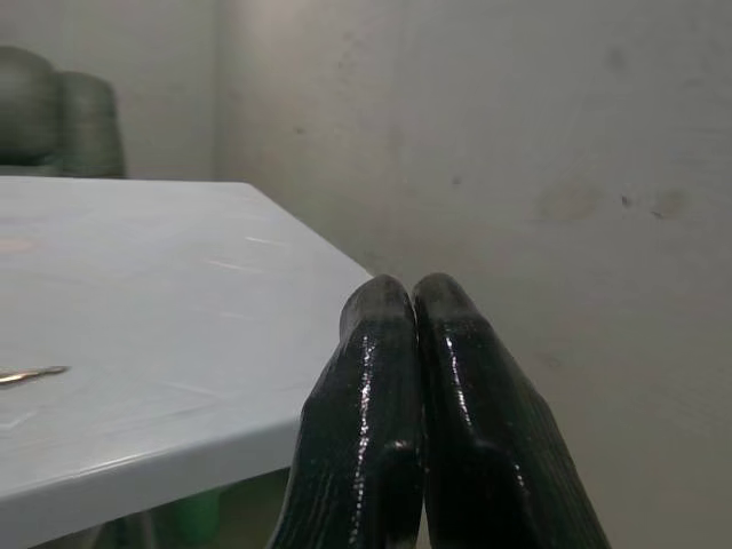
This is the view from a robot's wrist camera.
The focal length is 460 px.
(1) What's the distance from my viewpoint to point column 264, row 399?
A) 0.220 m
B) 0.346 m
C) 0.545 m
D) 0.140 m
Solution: B
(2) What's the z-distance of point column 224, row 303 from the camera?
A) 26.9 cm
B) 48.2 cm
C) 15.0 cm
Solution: B
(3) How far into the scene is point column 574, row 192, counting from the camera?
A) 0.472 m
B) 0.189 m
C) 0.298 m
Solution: A
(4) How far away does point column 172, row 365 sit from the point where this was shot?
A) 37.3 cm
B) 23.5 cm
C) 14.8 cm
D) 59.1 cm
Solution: A
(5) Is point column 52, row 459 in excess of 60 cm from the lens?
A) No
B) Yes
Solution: A
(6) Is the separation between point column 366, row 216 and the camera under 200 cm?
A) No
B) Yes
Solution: B
